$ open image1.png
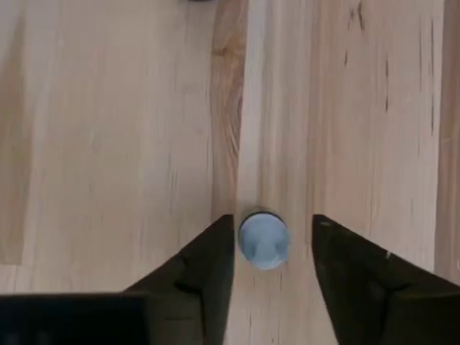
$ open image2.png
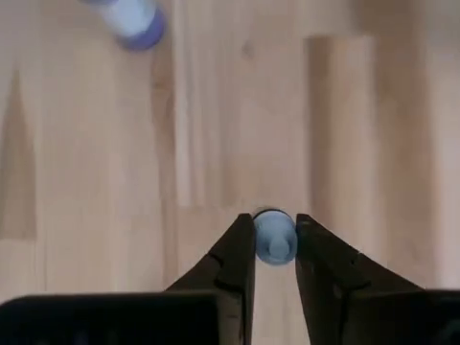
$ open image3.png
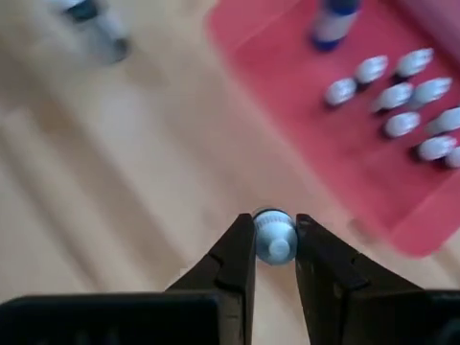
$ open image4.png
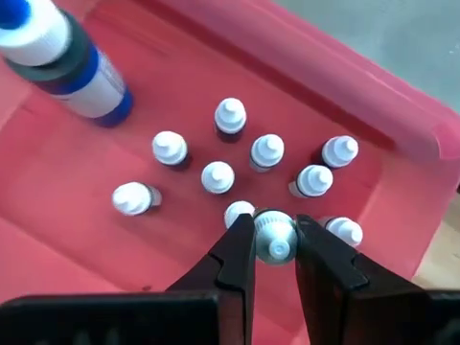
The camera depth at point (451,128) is 146 millimeters.
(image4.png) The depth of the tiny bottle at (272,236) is 92 millimeters.
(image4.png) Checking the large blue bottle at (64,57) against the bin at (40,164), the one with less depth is the large blue bottle.
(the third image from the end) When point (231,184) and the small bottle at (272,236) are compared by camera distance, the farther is point (231,184).
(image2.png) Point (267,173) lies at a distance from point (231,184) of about 25 millimeters.
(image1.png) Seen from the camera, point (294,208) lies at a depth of 135 millimeters.
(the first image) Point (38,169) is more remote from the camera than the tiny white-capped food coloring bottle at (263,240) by 48 millimeters.
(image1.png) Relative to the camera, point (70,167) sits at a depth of 144 millimeters.
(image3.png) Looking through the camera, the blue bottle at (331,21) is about 257 millimeters away.
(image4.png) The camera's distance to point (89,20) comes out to 217 millimeters.
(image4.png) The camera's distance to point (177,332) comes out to 37 millimeters.
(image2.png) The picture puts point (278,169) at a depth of 206 millimeters.
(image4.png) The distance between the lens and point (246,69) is 212 millimeters.
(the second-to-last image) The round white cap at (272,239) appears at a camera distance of 95 millimeters.
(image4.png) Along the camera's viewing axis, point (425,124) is 157 millimeters out.
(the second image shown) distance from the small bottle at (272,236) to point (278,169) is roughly 110 millimeters
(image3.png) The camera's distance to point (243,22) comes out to 319 millimeters.
